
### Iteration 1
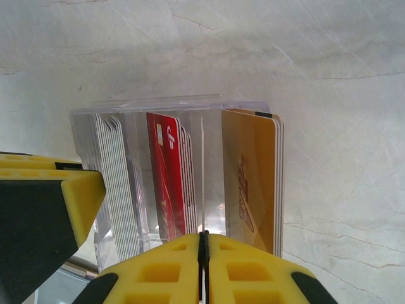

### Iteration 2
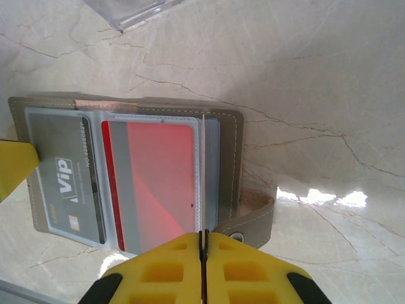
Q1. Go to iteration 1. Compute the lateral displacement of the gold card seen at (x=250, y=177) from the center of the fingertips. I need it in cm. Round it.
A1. Right 2 centimeters

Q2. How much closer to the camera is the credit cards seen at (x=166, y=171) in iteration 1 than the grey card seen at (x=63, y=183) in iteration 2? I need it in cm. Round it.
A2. 4 centimeters

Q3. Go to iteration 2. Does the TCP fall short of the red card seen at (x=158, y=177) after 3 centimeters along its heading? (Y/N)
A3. Y

